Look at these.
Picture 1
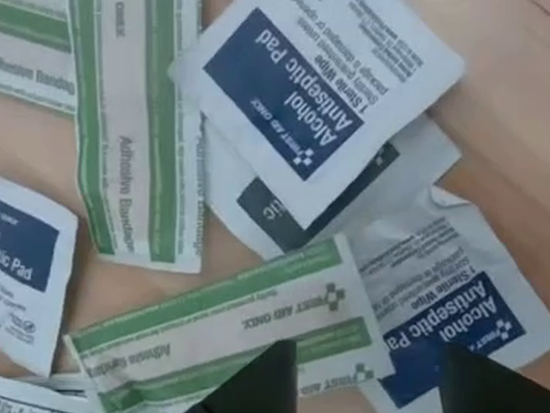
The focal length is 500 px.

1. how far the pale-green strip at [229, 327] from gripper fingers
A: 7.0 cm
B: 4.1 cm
B: 4.1 cm
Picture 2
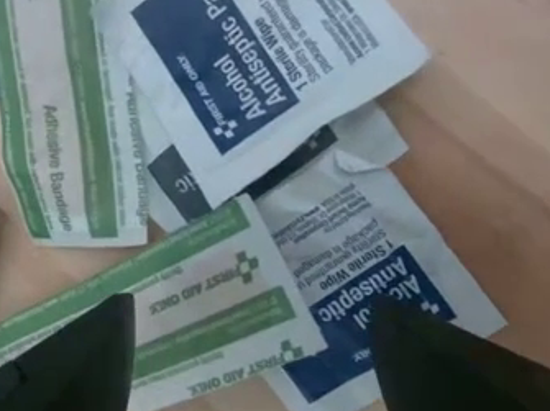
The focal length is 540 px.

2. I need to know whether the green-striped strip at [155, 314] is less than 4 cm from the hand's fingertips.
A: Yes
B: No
A: Yes
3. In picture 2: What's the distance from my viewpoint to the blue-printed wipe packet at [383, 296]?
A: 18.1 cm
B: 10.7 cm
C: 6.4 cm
B: 10.7 cm
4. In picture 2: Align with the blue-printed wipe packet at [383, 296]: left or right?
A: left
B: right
B: right
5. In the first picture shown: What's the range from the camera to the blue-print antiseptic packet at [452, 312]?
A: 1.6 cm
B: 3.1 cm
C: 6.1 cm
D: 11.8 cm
D: 11.8 cm
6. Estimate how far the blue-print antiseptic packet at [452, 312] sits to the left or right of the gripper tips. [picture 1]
right by 2.0 cm
